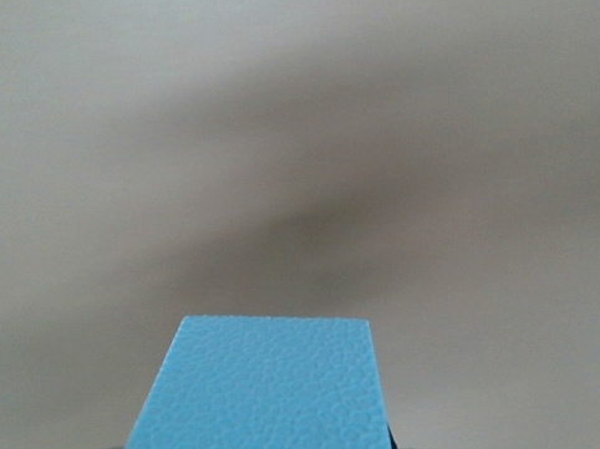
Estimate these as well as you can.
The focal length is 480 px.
Q: Which is the closer of the two, the blue block near x=259, y=413 or the spot at pixel x=487, y=42?
a: the spot at pixel x=487, y=42 b: the blue block near x=259, y=413
A: b
Q: How far into the scene is the spot at pixel x=262, y=253, counting from the camera?
a: 44.5 cm b: 29.5 cm c: 67.0 cm d: 19.6 cm
A: b
Q: Not the pixel distance, the real one: how far is the spot at pixel x=401, y=234 from the blue block near x=259, y=413?
a: 11.4 cm b: 19.9 cm
A: b
Q: I'm trying to figure out how much farther back the spot at pixel x=401, y=234 is than the spot at pixel x=110, y=102. Any idea?
a: 4.2 cm b: 8.8 cm
A: a
Q: How far off is the spot at pixel x=359, y=23 from the spot at pixel x=262, y=253?
a: 9.0 cm b: 5.8 cm c: 14.0 cm
A: c
Q: Find the depth of the spot at pixel x=599, y=231.
a: 52.8 cm b: 30.6 cm
A: b
Q: Distance from the spot at pixel x=599, y=231 to the spot at pixel x=110, y=102?
a: 65.5 cm b: 30.4 cm
A: b
